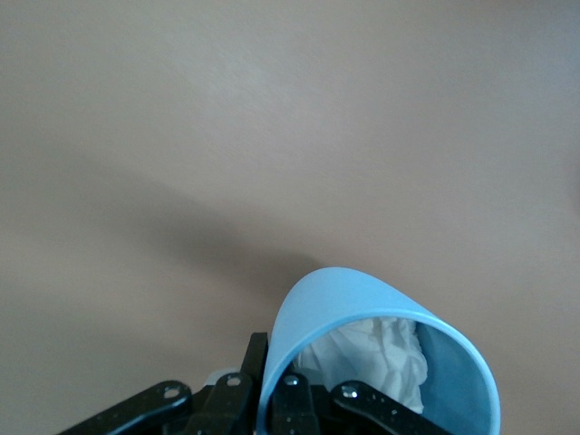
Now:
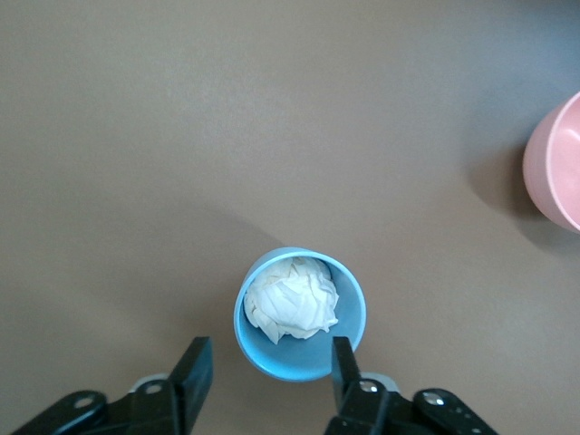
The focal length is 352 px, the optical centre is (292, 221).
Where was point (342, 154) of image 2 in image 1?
[465, 217]
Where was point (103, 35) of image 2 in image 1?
[222, 148]
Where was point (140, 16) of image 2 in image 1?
[255, 121]
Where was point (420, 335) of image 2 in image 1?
[549, 367]
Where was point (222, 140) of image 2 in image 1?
[350, 226]
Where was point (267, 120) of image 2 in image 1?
[391, 199]
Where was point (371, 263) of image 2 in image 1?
[499, 312]
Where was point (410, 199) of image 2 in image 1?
[533, 247]
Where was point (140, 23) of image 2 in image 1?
[255, 127]
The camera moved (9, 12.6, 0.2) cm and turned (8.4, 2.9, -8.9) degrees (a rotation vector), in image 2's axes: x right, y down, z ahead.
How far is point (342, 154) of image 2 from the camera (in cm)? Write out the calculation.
Same point in image 1: (465, 217)
Lens distortion: small
Without the rotation = (465, 217) rotated by (-8.4, -2.9, 8.9) degrees = (440, 294)
Parallax in y = 294 - 154 = 140 px
Pixels from centre = 294 - 221 = 73 px
Depth = (focal length × move down - pixels from centre × move ahead) / parallax = (352 × 12.6 - 73 × 0.2) / 140 = (4435.2 - 14.6) / 140 = 4420.6 / 140 = 31.6 cm
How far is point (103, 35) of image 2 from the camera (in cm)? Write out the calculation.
Same point in image 1: (222, 148)
Lens distortion: small
Without the rotation = (222, 148) rotated by (-8.4, -2.9, 8.9) degrees = (213, 189)
Parallax in y = 189 - 35 = 154 px
Pixels from centre = 189 - 221 = -32 px
Depth = (focal length × move down - pixels from centre × move ahead) / parallax = (352 × 12.6 - (-32) × 0.2) / 154 = (4435.2 - (-6.4)) / 154 = 4441.6 / 154 = 28.8 cm
